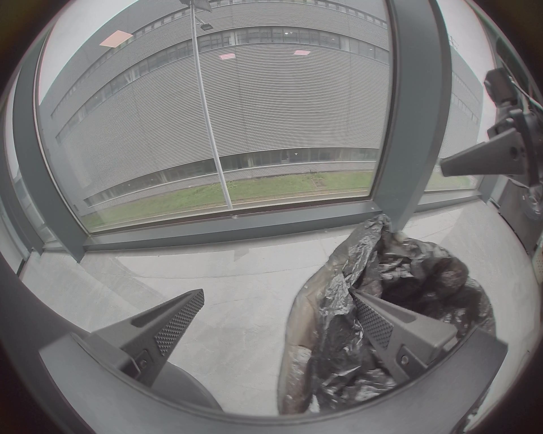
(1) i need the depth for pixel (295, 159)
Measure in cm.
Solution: I'd estimate 39.8 cm.
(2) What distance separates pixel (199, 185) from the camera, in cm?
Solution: It's roughly 41.2 cm from the lens.
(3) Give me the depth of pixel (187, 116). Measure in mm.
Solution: The depth is 290 mm.
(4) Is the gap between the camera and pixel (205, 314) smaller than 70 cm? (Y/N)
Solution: Y
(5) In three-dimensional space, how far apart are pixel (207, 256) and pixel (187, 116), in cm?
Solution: ~38.7 cm
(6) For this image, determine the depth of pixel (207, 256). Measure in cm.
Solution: Roughly 40.6 cm from the viewpoint.
